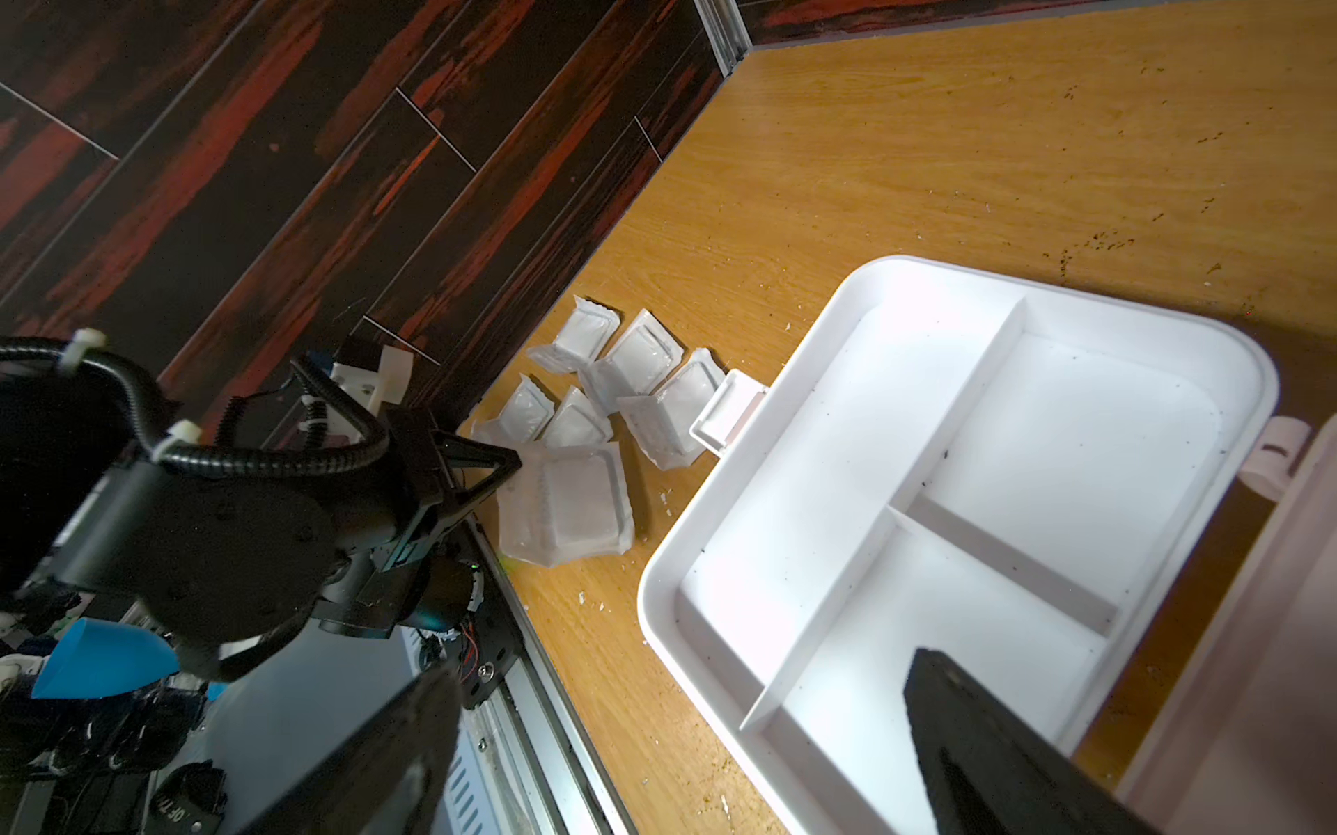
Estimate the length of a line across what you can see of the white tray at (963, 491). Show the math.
Real size ≈ 21.5 cm
Opposite edges: (764, 795), (1059, 288)
Apparent size = √((1059 - 764)² + (795 - 288)²) = 587 px
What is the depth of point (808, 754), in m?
0.19
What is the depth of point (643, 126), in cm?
73.2
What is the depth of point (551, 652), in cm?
40.4
